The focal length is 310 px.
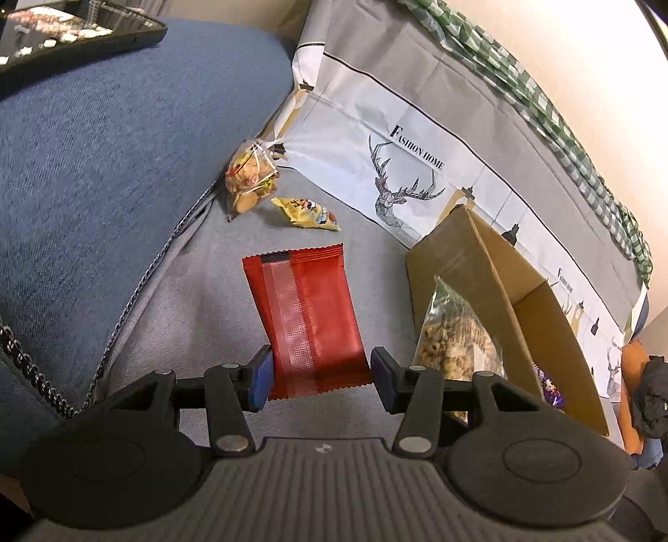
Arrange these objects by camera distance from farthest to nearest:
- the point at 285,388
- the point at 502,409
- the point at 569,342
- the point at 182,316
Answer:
the point at 569,342
the point at 182,316
the point at 285,388
the point at 502,409

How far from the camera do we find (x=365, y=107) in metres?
0.533

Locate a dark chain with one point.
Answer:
(138,288)

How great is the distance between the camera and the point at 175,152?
0.477 ft

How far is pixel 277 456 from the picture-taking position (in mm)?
57

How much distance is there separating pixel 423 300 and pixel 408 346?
0.071m

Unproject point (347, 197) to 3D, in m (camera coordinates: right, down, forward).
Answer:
(0.039, -0.138, 0.510)

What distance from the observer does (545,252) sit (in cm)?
68.1

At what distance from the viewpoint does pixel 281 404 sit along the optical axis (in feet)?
0.735

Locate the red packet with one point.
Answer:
[309, 321]

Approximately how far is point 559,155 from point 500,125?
0.677 ft

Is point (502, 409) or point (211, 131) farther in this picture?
point (211, 131)

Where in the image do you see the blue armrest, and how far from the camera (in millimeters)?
[105, 138], 92 millimeters

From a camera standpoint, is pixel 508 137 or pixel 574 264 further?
pixel 574 264

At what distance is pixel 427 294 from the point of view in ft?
1.302

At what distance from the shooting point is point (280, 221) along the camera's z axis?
37.4 cm

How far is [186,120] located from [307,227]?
25.1cm

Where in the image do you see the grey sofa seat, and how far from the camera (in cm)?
(175, 300), 21.8 cm

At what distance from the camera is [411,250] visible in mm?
487

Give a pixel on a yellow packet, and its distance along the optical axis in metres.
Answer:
[307, 215], 0.365 metres

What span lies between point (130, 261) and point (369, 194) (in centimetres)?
49.2

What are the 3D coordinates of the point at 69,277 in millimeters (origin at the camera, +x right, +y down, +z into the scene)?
(-90, -1, 83)
